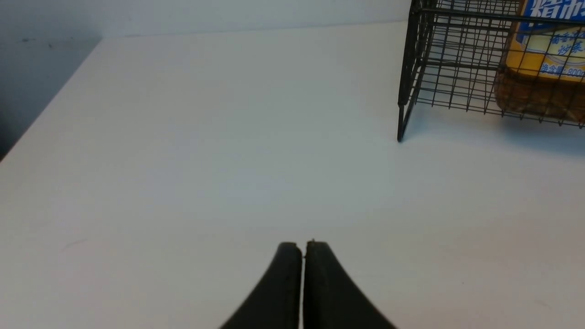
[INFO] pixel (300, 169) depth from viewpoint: 352 millimeters.
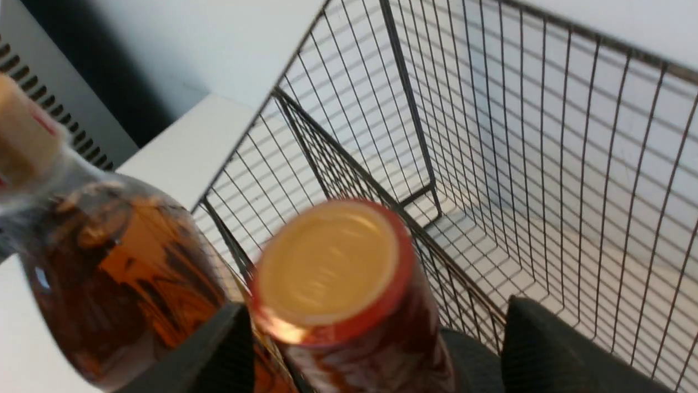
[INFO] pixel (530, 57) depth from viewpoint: 329 millimeters.
